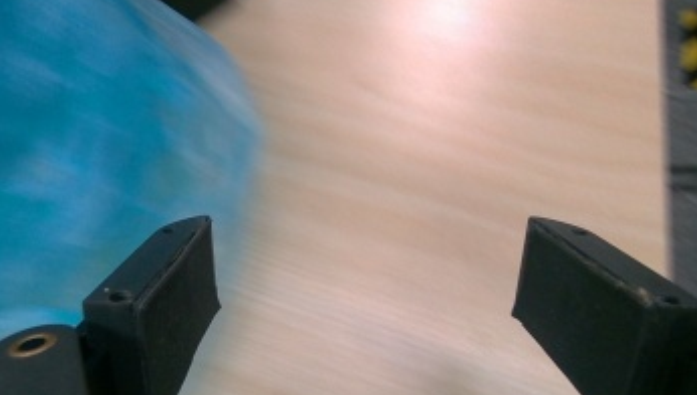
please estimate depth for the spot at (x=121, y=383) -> Approximately 2.5 inches
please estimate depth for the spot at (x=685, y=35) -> Approximately 47.4 inches
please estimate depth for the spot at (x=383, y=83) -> Approximately 8.1 inches
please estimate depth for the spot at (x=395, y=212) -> Approximately 6.6 inches
